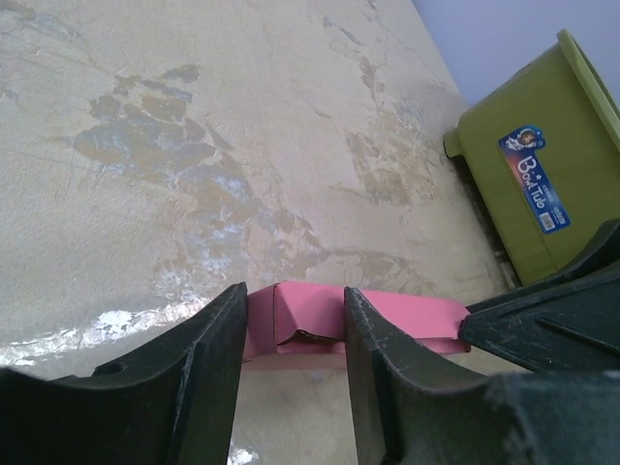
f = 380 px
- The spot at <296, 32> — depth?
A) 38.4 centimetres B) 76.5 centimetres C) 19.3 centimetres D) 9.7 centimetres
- A
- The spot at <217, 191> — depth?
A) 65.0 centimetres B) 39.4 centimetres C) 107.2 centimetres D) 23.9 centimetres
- D
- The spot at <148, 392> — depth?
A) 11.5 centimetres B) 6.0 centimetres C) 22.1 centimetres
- B
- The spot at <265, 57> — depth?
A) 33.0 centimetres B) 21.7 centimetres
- A
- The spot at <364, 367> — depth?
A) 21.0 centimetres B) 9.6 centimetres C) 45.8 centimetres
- B
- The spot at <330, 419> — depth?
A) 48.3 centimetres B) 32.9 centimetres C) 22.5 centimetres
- C
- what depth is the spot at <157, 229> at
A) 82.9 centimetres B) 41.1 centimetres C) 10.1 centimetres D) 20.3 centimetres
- D
